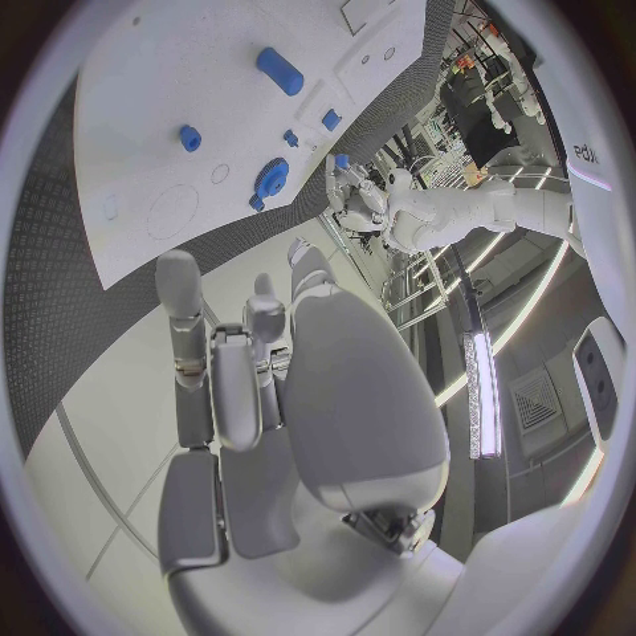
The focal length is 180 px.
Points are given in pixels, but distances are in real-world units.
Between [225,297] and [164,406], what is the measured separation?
65.8 centimetres

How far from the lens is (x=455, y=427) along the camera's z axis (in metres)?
1.68

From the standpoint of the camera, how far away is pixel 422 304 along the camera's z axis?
9.641 ft

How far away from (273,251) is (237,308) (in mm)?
417

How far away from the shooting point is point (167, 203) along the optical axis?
0.445ft

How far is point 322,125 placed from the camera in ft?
0.70

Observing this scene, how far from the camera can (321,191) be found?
533 millimetres

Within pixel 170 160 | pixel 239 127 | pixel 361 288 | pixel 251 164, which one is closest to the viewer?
pixel 170 160

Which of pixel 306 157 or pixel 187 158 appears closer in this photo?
pixel 187 158

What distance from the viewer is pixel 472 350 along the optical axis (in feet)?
1.69

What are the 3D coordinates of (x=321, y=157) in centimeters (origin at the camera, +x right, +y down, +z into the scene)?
(2.0, -27.3, 32.0)

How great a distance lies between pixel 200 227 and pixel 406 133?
2.714 feet

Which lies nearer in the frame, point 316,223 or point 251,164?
point 251,164

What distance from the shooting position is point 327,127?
195 millimetres

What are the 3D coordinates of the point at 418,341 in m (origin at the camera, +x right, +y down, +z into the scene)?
(1.753, 0.302, 2.648)

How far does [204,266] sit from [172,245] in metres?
0.15

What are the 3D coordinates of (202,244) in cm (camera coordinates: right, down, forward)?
(-18.6, -10.0, 26.0)

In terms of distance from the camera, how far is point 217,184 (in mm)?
180

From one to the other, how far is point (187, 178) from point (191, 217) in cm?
6.0

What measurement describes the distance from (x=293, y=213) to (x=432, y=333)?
9.298ft

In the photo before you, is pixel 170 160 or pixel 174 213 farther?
pixel 174 213

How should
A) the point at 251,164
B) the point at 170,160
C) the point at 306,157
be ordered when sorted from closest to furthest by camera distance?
the point at 170,160 → the point at 251,164 → the point at 306,157

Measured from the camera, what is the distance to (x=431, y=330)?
254.6 centimetres
